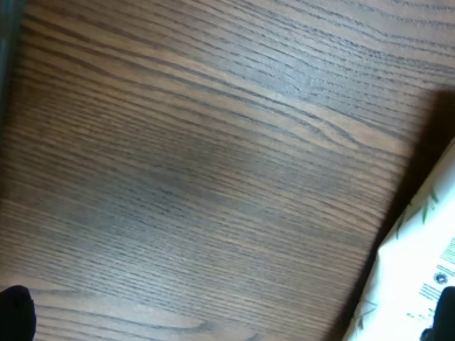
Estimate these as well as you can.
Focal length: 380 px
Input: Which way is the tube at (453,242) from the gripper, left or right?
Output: right
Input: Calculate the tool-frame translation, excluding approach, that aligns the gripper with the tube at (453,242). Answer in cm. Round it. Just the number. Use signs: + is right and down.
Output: (14, 7)
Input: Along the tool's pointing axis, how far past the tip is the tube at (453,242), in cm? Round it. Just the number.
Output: 12
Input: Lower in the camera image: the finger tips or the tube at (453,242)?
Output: the finger tips
